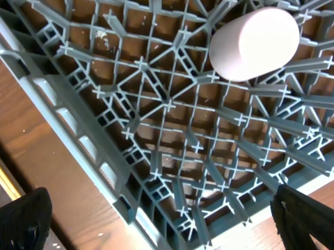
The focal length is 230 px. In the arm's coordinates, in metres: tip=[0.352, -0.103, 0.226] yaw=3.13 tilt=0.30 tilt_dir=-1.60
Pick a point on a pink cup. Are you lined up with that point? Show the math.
Pink cup: pixel (254, 42)
Where the gripper would land: (157, 128)
Offset right in the image ≈ 0.090 m
Offset up in the image ≈ 0.096 m
Image right, in the arm's axes = (cos(yaw), sin(yaw)) = (cos(3.13), sin(3.13)) = (-1.000, 0.012)
Image up, in the arm's axes = (-sin(yaw), cos(yaw)) = (-0.012, -1.000)
Move = offset right * image right + offset up * image up = 0.090 * (-1.000, 0.012) + 0.096 * (-0.012, -1.000) = (-0.091, -0.095) m
Target = tip + move = (0.352, -0.103) + (-0.091, -0.095) = (0.261, -0.198) m
Length of the move = sqrt((-0.091)^2 + (-0.095)^2) = 0.132 m
Lined up (within 0.02 m)? 0.132 >= 0.02, so no
